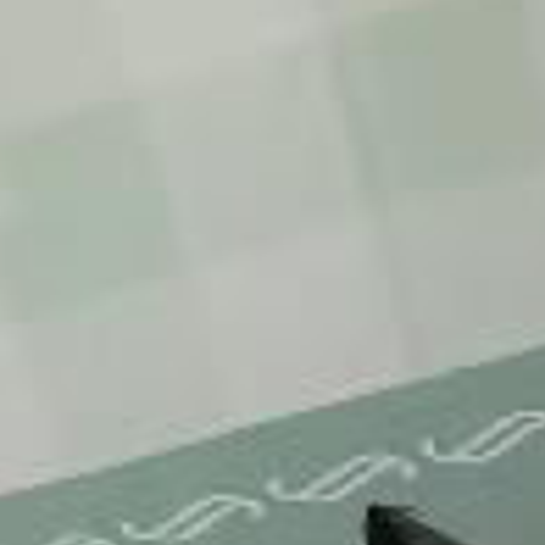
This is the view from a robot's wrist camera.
**Tell me how far into the scene the point at (2, 297) sits, measured from the camera.
1: 5.1 in
2: 24.6 in
3: 11.2 in**
3

**What's the range from the camera to the point at (225, 369)?
1: 11.6 in
2: 22.7 in**
1

**Find the distance between the point at (536, 202) and the camera.
1: 19.2 in
2: 11.4 in
3: 32.3 in
4: 54.4 in**
2

